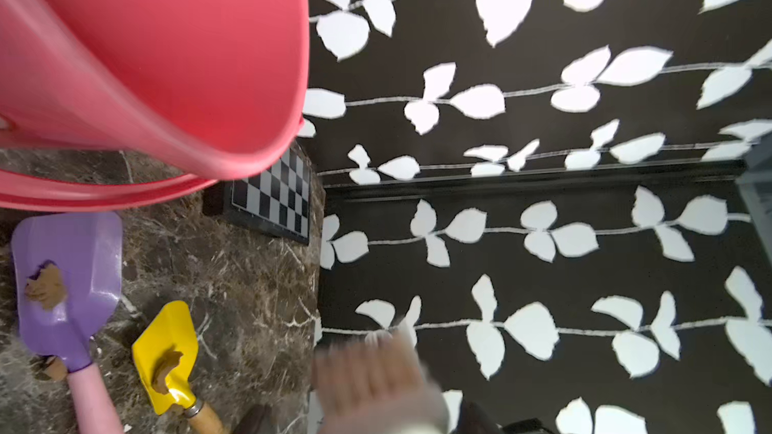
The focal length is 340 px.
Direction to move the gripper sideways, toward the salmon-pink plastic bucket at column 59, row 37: left.
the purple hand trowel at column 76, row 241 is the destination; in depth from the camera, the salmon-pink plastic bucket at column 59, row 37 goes farther
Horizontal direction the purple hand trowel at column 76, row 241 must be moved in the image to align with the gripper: right.
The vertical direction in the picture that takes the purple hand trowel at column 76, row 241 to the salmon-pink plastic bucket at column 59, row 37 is up.
